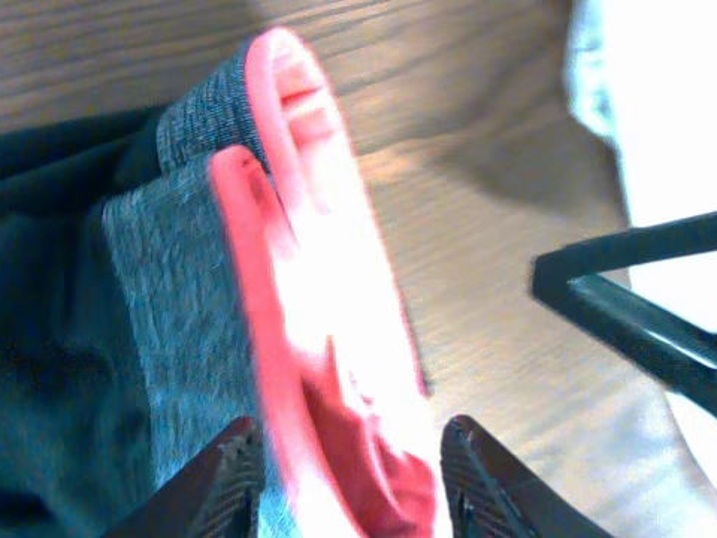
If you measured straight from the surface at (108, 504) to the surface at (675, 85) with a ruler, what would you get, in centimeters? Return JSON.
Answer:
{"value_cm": 37.3}
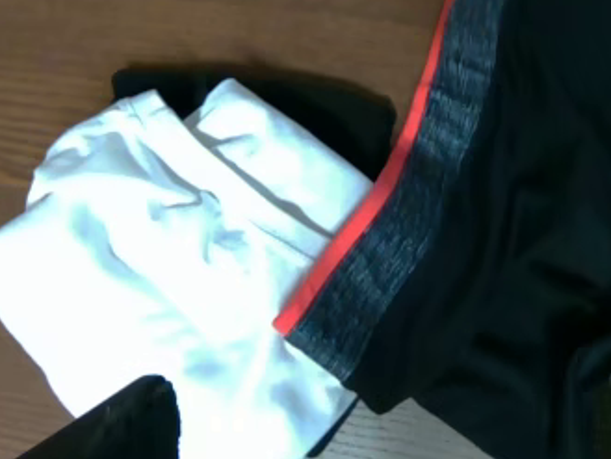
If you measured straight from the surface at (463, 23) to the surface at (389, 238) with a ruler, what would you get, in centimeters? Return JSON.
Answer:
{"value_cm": 16.1}
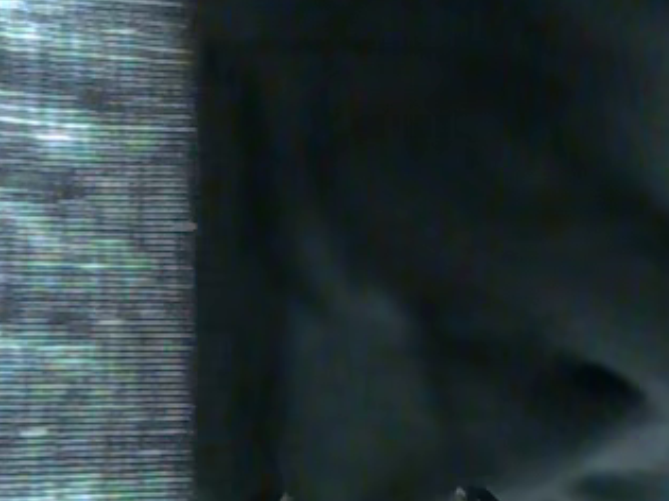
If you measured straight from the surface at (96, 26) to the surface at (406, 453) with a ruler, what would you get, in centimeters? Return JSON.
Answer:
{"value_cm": 8.8}
